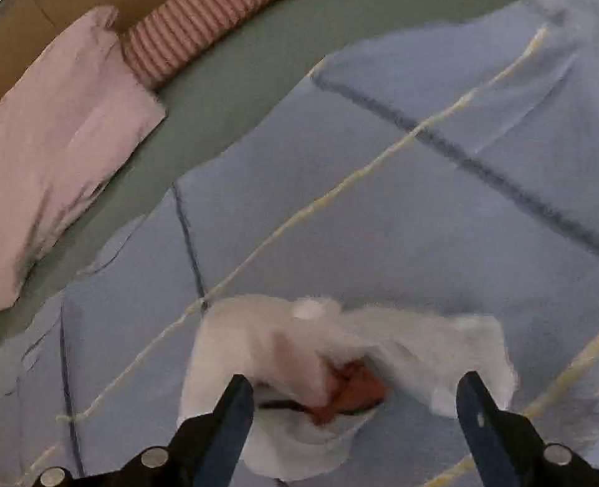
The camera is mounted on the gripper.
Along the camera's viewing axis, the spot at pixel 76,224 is 526 millimetres out.
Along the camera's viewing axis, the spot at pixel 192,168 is 354 millimetres out.
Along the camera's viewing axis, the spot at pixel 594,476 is 48 millimetres out.
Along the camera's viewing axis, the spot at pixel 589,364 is 98 millimetres out.
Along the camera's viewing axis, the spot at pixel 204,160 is 349 millimetres out.
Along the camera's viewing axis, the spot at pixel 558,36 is 186 millimetres out.
